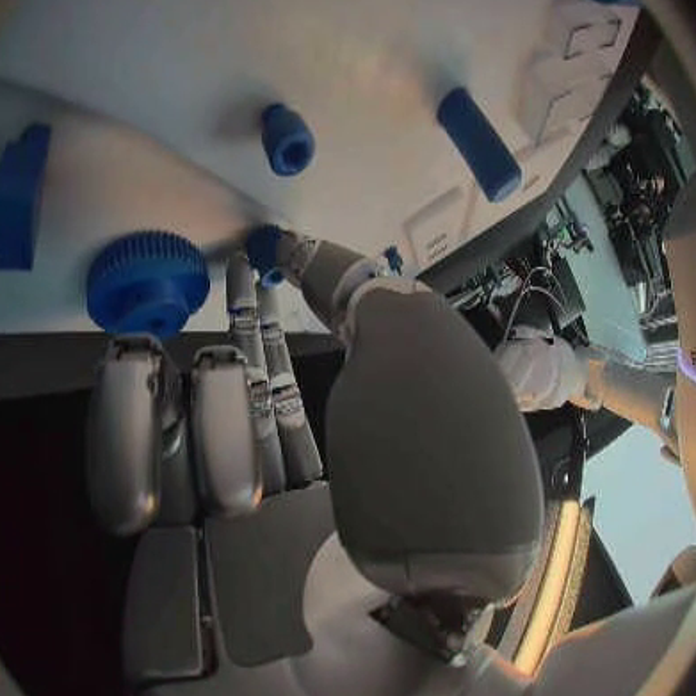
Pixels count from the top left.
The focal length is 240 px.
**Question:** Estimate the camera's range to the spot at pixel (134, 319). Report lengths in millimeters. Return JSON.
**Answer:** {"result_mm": 81}

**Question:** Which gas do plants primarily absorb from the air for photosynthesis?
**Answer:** Plants primarily absorb carbon dioxide from the air for photosynthesis.

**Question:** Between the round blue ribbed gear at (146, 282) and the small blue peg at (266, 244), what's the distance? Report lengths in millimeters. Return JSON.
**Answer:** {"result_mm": 58}

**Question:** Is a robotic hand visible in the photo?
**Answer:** Yes, a robotic hand is visible in the photo.

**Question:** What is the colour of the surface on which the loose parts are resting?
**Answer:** The surface is white.

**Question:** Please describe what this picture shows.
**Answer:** The picture shows a grey robotic hand gripping a small blue part at a white surface with several other blue parts on it, with cables and equipment in the background.

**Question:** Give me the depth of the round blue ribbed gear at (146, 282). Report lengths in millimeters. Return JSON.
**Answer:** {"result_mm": 79}

